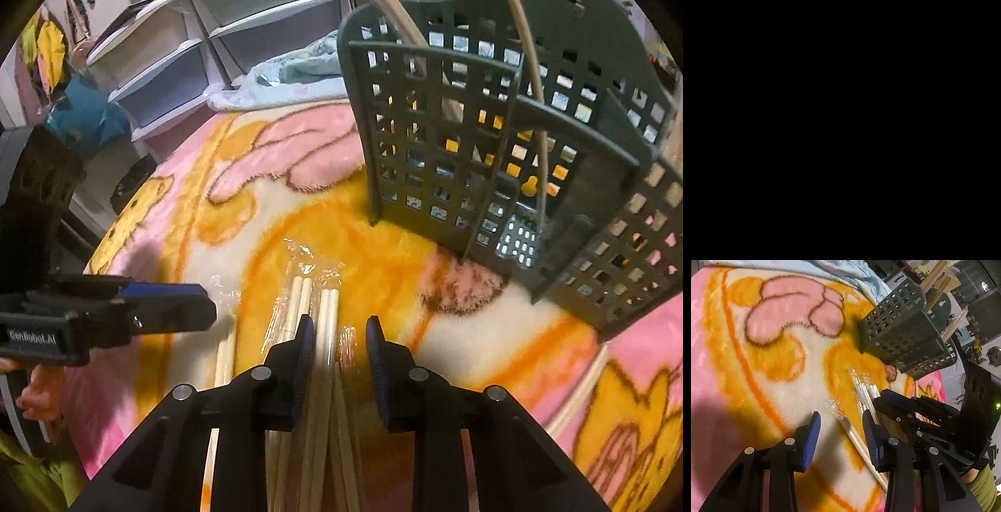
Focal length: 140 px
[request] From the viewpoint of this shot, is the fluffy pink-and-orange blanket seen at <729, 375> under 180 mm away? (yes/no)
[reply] yes
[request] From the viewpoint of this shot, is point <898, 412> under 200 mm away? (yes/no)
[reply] yes
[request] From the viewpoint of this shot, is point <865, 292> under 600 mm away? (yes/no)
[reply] yes
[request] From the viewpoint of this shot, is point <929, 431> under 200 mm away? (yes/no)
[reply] yes
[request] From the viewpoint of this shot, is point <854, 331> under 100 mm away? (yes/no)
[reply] no
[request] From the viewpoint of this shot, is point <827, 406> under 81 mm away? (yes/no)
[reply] no
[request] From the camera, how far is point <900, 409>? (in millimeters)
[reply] 149 mm
